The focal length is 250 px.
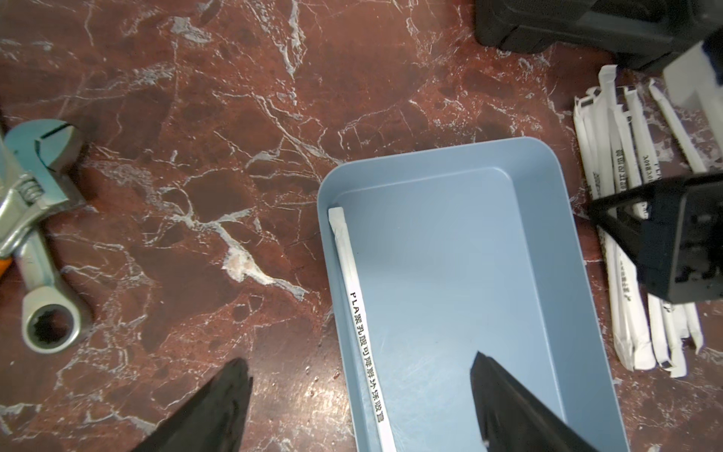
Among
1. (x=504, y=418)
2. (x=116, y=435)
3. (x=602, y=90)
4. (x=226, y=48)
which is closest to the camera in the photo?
(x=504, y=418)

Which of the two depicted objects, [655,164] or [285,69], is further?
[655,164]

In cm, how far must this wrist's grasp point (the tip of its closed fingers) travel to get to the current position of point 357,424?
11.3

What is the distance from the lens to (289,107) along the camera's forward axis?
0.21 metres

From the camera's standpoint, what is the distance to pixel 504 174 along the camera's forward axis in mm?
227

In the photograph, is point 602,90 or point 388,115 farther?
point 602,90

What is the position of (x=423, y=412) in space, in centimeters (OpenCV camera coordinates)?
(4.7, 13.2, 19.0)

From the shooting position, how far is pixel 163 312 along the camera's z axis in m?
0.18

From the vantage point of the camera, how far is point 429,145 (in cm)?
22.2

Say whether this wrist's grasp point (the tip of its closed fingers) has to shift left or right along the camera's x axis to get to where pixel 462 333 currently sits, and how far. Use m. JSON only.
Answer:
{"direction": "right", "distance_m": 0.082}

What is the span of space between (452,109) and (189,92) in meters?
0.22

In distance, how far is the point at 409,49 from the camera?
0.23 meters

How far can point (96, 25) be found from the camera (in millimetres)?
196

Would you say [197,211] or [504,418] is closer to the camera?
[504,418]

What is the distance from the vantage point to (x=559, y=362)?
0.21 metres

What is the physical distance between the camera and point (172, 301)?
0.18 m

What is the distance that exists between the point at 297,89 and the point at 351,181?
9.2 cm

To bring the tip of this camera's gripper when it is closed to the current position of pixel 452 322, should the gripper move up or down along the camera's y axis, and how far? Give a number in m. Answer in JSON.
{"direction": "down", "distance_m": 0.023}

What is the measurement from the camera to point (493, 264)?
215mm

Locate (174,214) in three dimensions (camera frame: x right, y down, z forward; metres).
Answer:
(-0.139, -0.007, 0.189)

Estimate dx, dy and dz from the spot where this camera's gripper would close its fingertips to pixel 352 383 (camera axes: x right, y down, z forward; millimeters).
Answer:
(-6, 55, 84)

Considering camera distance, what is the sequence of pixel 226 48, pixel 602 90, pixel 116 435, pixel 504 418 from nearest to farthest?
pixel 504 418 → pixel 116 435 → pixel 226 48 → pixel 602 90

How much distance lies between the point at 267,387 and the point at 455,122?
0.25 m

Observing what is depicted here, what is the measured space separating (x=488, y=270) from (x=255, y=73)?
0.811 feet

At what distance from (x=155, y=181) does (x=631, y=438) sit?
44.1cm

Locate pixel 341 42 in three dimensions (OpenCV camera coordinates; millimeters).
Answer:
(-17, -150, 223)

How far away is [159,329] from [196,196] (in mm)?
93
